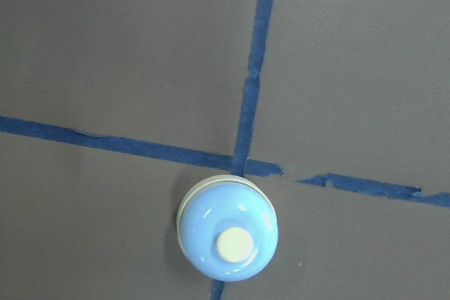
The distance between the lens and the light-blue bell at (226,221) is 20.6 cm.
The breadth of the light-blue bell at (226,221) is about 5.8 cm.
